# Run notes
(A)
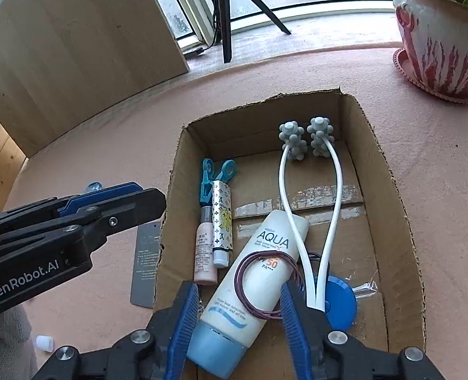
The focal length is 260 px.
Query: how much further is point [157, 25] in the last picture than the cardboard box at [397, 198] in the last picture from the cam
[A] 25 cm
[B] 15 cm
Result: [A] 25 cm
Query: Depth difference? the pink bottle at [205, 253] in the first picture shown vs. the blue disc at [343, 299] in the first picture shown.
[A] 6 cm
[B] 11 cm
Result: [A] 6 cm
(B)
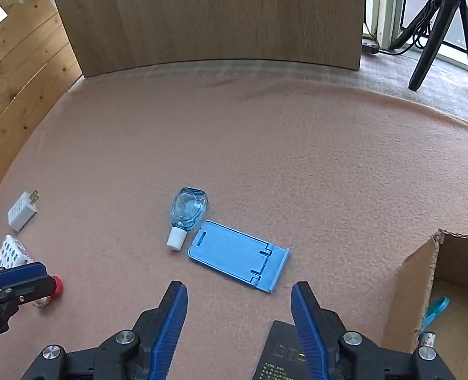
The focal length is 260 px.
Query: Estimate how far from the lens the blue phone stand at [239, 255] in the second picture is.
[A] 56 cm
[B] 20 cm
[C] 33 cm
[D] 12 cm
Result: [B] 20 cm
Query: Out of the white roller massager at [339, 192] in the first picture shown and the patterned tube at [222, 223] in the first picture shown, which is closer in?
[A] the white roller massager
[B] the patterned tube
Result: [A] the white roller massager
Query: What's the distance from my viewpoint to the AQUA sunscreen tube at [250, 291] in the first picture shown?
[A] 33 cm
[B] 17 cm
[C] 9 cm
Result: [B] 17 cm
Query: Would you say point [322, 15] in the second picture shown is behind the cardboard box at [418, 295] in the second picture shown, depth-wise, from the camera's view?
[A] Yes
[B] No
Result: [A] Yes
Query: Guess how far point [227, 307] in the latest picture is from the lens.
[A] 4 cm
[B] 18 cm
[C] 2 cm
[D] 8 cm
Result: [B] 18 cm
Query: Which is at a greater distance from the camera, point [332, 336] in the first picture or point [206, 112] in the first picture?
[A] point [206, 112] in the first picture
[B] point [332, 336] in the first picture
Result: [A] point [206, 112] in the first picture
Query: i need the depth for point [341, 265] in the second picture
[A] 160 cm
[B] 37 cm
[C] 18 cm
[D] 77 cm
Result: [C] 18 cm
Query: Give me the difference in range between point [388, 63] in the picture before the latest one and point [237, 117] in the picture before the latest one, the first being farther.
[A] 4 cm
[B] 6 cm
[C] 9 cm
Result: [B] 6 cm
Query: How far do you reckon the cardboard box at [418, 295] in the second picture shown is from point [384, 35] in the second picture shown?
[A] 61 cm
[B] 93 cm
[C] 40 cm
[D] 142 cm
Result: [C] 40 cm
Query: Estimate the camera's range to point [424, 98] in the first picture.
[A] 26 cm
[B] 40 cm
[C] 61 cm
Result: [A] 26 cm
